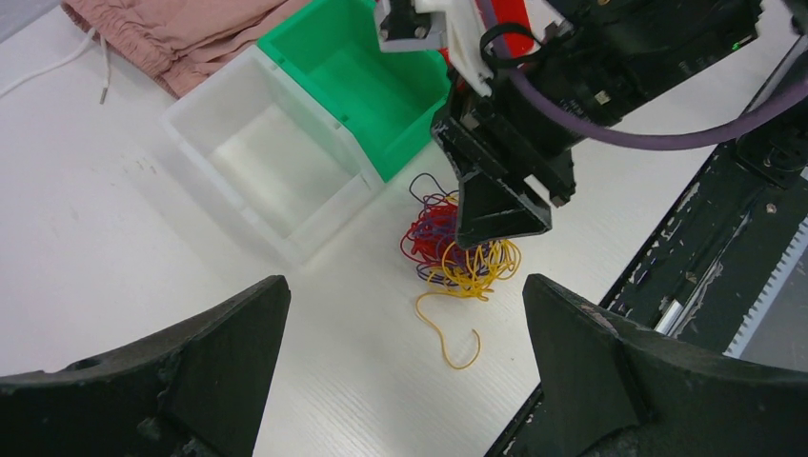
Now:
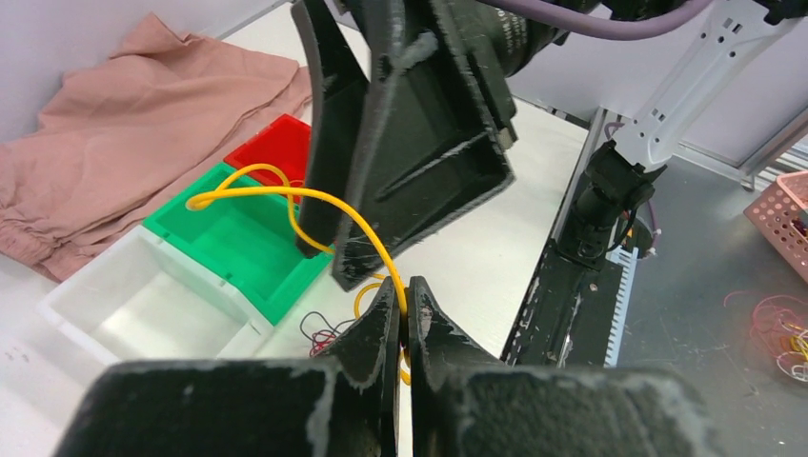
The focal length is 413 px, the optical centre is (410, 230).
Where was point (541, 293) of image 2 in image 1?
[698, 203]
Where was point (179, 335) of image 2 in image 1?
[288, 176]
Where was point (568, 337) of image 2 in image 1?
[718, 260]
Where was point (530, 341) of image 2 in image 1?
[668, 255]
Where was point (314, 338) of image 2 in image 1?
[426, 201]
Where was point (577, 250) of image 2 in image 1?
[764, 158]
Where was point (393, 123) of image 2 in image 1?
out of view
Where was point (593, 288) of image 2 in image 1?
[770, 208]
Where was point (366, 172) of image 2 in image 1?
moved
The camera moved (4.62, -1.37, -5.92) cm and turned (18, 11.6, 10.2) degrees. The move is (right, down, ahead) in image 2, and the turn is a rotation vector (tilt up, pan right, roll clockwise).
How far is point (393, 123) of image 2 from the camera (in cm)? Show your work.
Same point in image 1: out of view, so can't triangulate
Depth ≈ 14.7 cm
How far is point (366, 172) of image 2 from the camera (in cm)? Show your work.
Same point in image 1: it moved, so can't triangulate
Depth ≈ 14.7 cm
